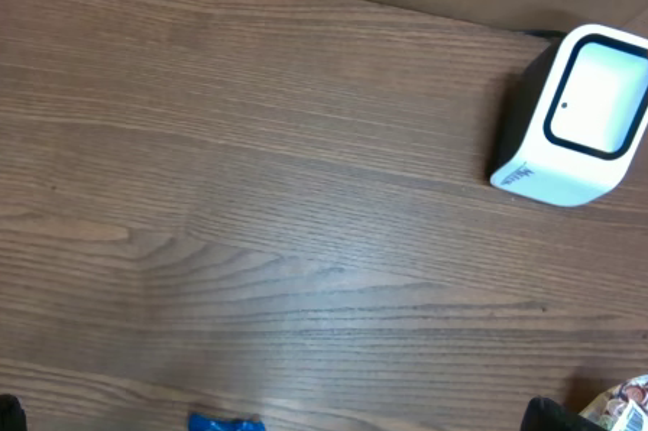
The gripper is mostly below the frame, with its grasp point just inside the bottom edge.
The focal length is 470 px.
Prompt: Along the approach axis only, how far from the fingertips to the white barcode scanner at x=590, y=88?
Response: 31.1 centimetres forward.

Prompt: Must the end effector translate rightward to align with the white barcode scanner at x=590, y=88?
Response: Yep.

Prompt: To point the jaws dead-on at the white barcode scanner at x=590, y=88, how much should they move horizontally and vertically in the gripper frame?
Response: 25.1 centimetres right, 3.1 centimetres up.

